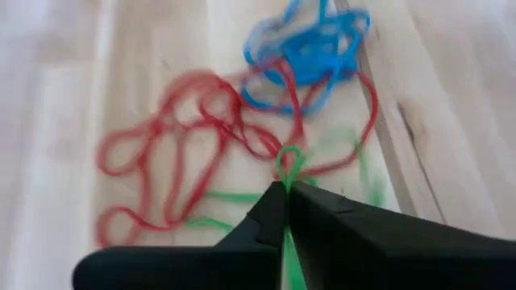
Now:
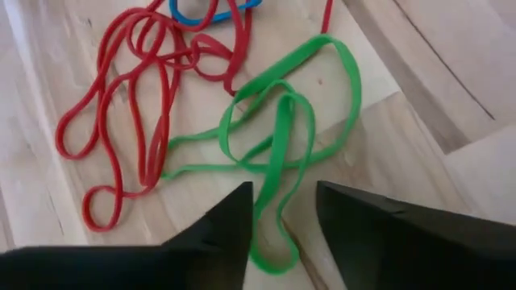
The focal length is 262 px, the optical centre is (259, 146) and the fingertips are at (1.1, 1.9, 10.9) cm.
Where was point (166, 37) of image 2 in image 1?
[228, 107]
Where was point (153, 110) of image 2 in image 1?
[198, 159]
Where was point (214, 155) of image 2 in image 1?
[238, 218]
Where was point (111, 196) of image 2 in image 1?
[130, 220]
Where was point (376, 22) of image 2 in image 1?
[398, 160]
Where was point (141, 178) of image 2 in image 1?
[163, 216]
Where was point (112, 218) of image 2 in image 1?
[124, 241]
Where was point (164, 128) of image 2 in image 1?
[201, 182]
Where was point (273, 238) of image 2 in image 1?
out of view
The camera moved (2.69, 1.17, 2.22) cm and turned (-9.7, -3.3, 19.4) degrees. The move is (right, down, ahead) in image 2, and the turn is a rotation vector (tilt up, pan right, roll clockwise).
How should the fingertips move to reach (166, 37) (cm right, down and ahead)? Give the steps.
In image 1: (228, 107)
Lens distortion: small
Corrected for the turn = (228, 107) rotated by (9.7, 3.3, -19.4) degrees = (223, 72)
Disparity in x = 223 − 166 = 57 px
Pixels from centre = 223 − 259 = -36 px
Depth = (focal length × move right − pixels from centre × move ahead) ÷ disparity = (262 × 2.69 − (-36) × 2.22) ÷ 57 = (704.78 − (-79.92)) ÷ 57 = 784.7 ÷ 57 = 13.8 cm
Right of the camera = (x − centre x) × depth ÷ focal length = (166 − 259) × 13.8 ÷ 262 = -4.9 cm
Down from the camera = (y − centre y) × depth ÷ focal length = (37 − 146) × 13.8 ÷ 262 = -5.7 cm
From the fingertips = (right, down, depth) − fingertips = (-4.9, -5.7, 13.8) − (1.1, 1.9, 10.9) = (-6.0, -7.6, 2.9) cm
Between the fingers? no
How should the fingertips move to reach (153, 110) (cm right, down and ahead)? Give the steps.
In image 1: (198, 159)
Lens distortion: small
Corrected for the turn = (198, 159) rotated by (9.7, 3.3, -19.4) degrees = (214, 132)
Disparity in x = 214 − 153 = 61 px
Pixels from centre = 214 − 259 = -45 px
Depth = (focal length × move right − pixels from centre × move ahead) ÷ disparity = (262 × 2.69 − (-45) × 2.22) ÷ 61 = (704.78 − (-99.9)) ÷ 61 = 804.68 ÷ 61 = 13.2 cm
Right of the camera = (x − centre x) × depth ÷ focal length = (153 − 259) × 13.2 ÷ 262 = -5.3 cm
Down from the camera = (y − centre y) × depth ÷ focal length = (110 − 146) × 13.2 ÷ 262 = -1.8 cm
From the fingertips = (right, down, depth) − fingertips = (-5.3, -1.8, 13.2) − (1.1, 1.9, 10.9) = (-6.4, -3.7, 2.3) cm
Between the fingers? no
